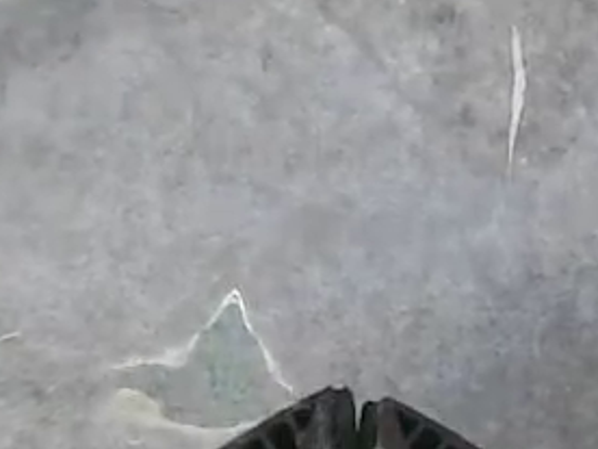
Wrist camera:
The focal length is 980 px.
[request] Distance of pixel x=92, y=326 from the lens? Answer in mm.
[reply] Around 179 mm.
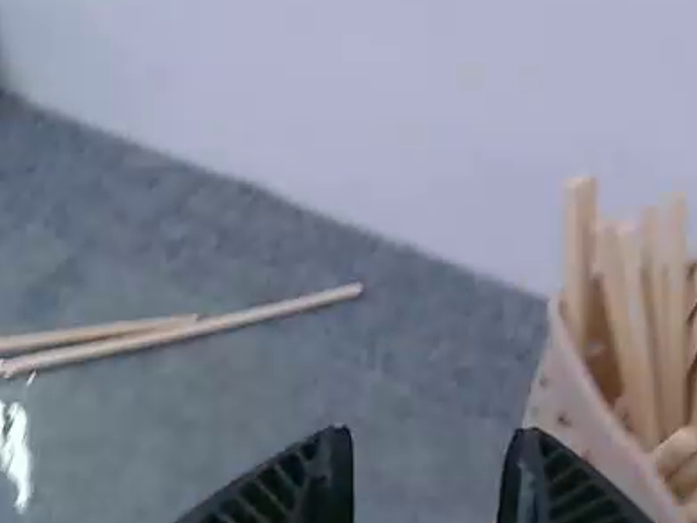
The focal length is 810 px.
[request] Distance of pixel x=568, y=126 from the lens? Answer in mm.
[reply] Around 377 mm.
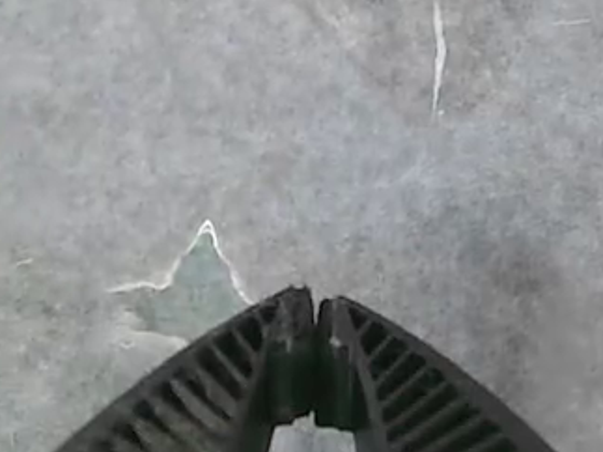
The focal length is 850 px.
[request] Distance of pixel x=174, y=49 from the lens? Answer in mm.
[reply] Around 200 mm.
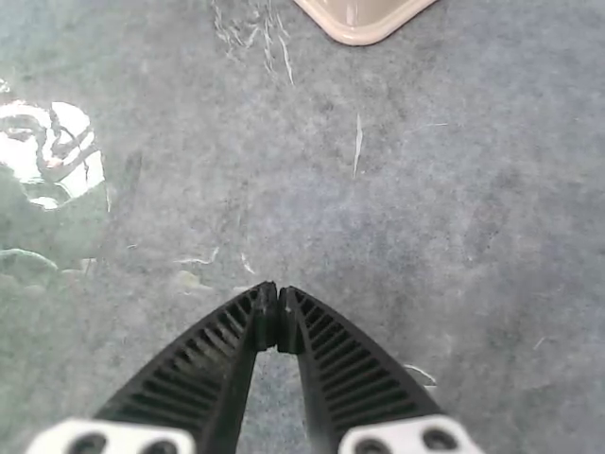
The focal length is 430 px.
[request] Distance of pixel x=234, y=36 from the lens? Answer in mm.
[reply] Around 200 mm.
